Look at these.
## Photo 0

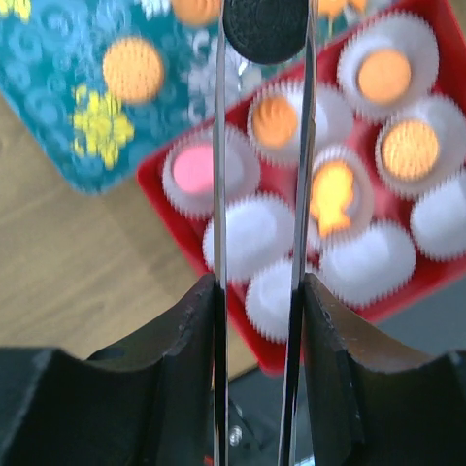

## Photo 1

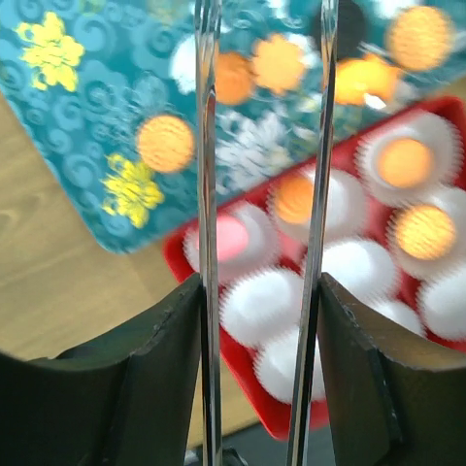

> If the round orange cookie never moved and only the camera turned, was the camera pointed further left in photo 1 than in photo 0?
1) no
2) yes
1
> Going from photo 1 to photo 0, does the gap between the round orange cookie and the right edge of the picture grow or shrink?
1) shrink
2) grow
1
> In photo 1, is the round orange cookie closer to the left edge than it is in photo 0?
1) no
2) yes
2
